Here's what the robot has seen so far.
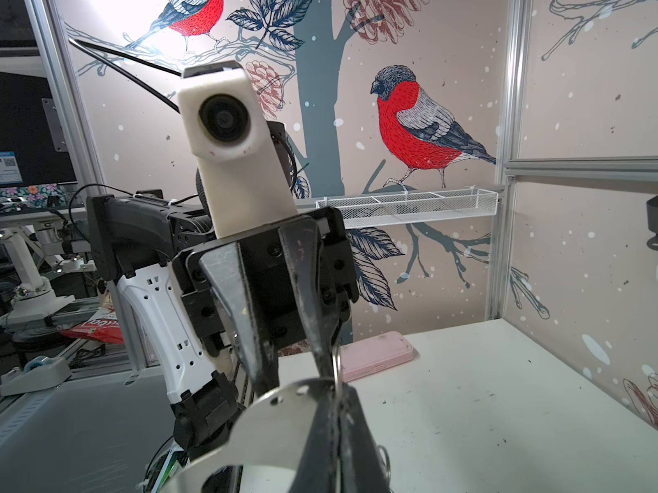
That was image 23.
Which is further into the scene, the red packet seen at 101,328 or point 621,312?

The red packet seen at 101,328

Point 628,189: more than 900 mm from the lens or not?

No

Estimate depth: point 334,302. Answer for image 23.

164 mm

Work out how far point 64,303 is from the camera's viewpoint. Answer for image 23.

1123 mm

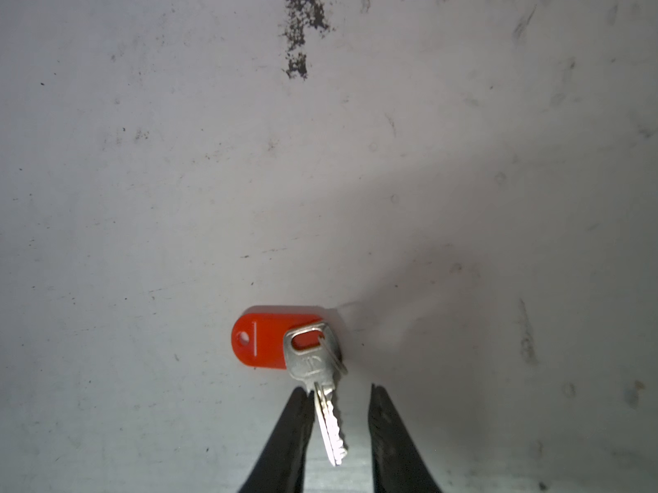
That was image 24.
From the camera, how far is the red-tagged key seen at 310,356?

116 mm

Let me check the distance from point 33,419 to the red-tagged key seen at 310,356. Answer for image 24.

175 mm

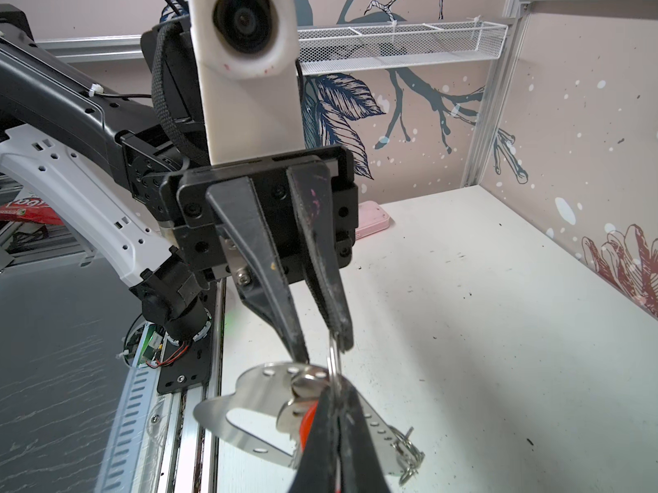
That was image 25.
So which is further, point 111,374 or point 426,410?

Point 111,374

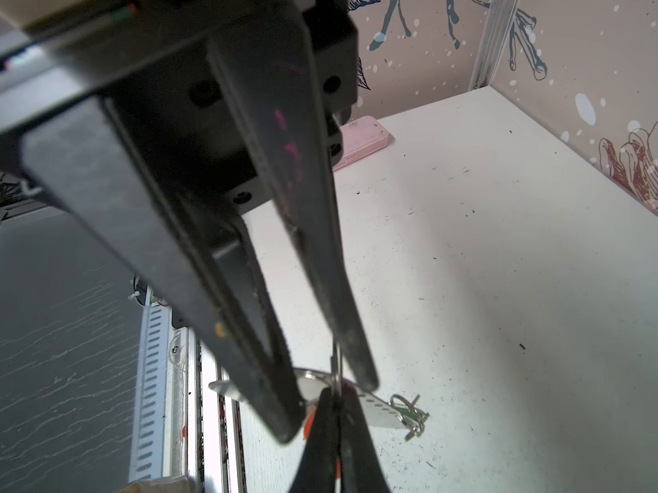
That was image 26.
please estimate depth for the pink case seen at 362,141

591 mm

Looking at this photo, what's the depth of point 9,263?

563 mm

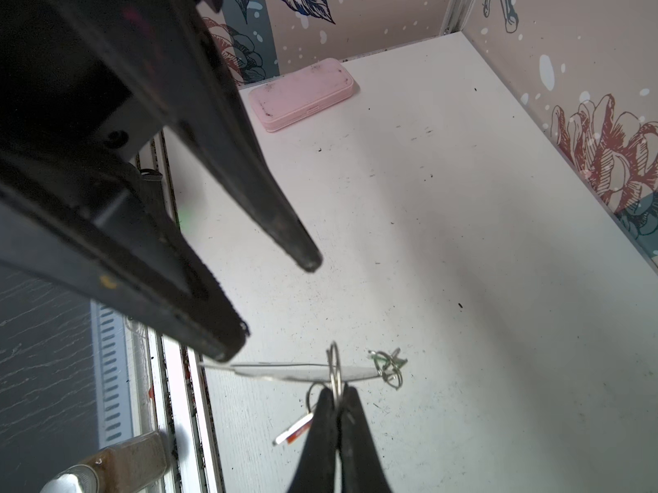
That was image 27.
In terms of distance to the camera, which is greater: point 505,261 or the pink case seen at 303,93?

The pink case seen at 303,93

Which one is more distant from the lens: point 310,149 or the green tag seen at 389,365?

Point 310,149

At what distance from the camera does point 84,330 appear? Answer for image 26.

463 mm

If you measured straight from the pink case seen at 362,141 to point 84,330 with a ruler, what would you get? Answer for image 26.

589 mm

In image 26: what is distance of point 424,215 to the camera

499 mm

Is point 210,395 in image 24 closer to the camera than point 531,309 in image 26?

Yes

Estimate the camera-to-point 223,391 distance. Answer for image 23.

435 mm

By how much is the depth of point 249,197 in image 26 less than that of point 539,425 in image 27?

248 mm

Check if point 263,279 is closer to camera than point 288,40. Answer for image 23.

Yes

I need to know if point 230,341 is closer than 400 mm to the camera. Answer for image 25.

No

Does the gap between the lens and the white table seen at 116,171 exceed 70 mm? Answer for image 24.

Yes

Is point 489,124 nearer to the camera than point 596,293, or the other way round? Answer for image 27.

Point 596,293

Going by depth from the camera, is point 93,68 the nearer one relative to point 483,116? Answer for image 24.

No

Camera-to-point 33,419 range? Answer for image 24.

165 mm

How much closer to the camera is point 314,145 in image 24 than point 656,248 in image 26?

280 mm

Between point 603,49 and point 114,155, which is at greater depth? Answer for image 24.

Point 114,155

